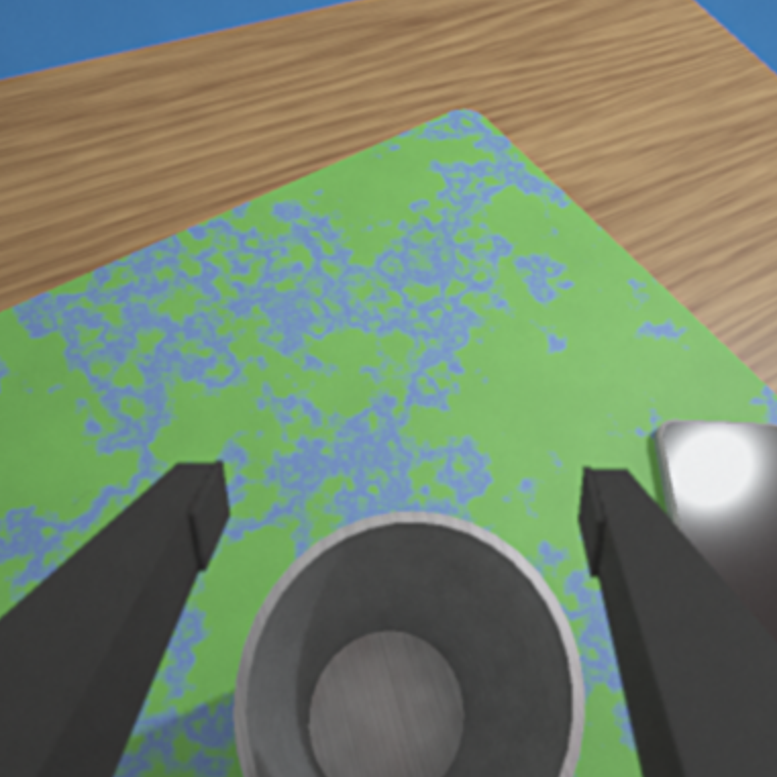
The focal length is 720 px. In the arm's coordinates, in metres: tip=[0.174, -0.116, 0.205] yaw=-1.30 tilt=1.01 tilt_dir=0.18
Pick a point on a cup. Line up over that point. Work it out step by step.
Cup: at (408, 676)
Where the gripper would land if it went straight down: (369, 619)
Error right in the picture ≈ 0.017 m
Error up in the picture ≈ -0.017 m
Picture right, in the arm's axes = (cos(yaw), sin(yaw)) = (cos(-1.30), sin(-1.30)) = (0.267, -0.964)
Picture up, in the arm's axes = (-sin(yaw), cos(yaw)) = (0.964, 0.267)
Move = error right × picture right + error up × picture up = 0.017 × (0.267, -0.964) + (-0.017) × (0.964, 0.267) = (-0.012, -0.021) m
Goal = tip + move = (0.174, -0.116) + (-0.012, -0.021) = (0.162, -0.137) m
Length of the move = √((-0.012)² + (-0.021)²) = 0.024 m
Already lined up (within 0.02 m)? 0.024 ≥ 0.02, so no
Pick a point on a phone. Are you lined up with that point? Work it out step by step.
Phone: at (767, 549)
Where the gripper would land if it went straight down: (369, 619)
Error right in the picture ≈ 0.176 m
Error up in the picture ≈ 0.038 m
Picture right, in the arm's axes = (cos(yaw), sin(yaw)) = (cos(-1.30), sin(-1.30)) = (0.267, -0.964)
Picture up, in the arm's axes = (-sin(yaw), cos(yaw)) = (0.964, 0.267)
Move = error right × picture right + error up × picture up = 0.176 × (0.267, -0.964) + 0.038 × (0.964, 0.267) = (0.084, -0.160) m
Goal = tip + move = (0.174, -0.116) + (0.084, -0.160) = (0.258, -0.276) m
Length of the move = √(0.084² + (-0.160)²) = 0.181 m
Lined up (within 0.02 m)? 0.181 ≥ 0.02, so no
